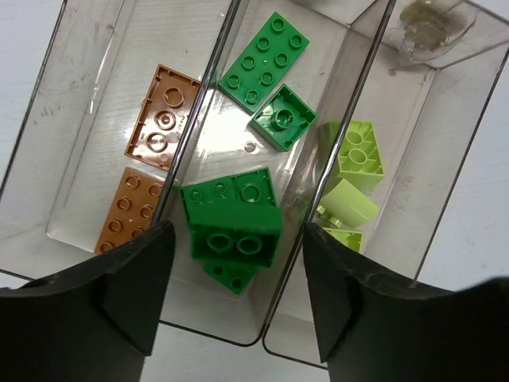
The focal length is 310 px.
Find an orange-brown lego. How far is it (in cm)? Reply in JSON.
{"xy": [163, 115], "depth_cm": 21.1}
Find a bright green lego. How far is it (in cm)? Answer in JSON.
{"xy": [276, 47], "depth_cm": 21.2}
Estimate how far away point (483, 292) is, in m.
0.039
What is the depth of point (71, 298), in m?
0.065
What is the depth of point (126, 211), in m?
0.212
